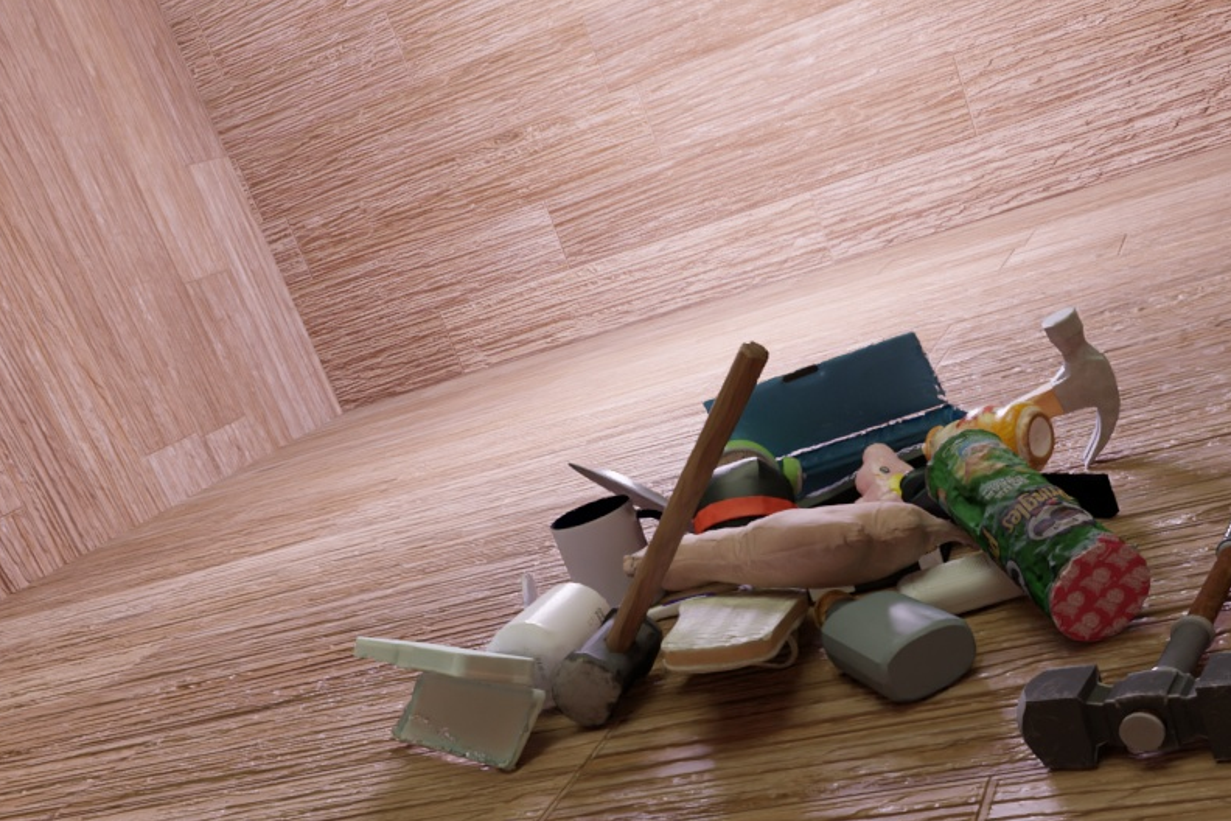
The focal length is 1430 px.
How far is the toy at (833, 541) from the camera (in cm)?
113.9
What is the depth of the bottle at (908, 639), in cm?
100.4
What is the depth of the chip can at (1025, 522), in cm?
100.8
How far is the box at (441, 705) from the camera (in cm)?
112.6
